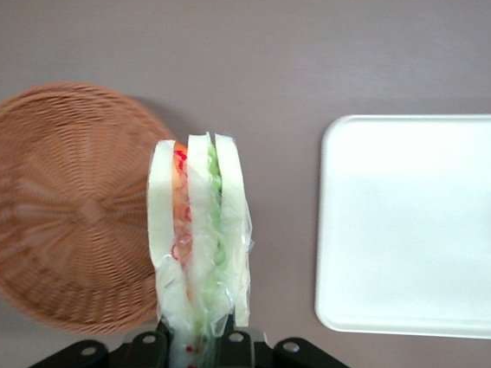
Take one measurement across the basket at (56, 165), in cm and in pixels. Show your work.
Physical span ≈ 28.3 cm
Edges: (51, 325), (74, 83)
Span in pixels = √((74 − 51)² + (325 − 83)²) = 243 px
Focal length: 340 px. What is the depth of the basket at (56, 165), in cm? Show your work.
Depth = focal length × physical span / span in pixels = 340 × 28.3 / 243 = 39.6 cm
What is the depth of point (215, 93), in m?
0.394
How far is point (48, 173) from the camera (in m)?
0.418
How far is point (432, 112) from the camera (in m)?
0.375
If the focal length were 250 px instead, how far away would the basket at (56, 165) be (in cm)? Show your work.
Depth = focal length × physical span / span in pixels = 250 × 28.3 / 243 = 29.1 cm
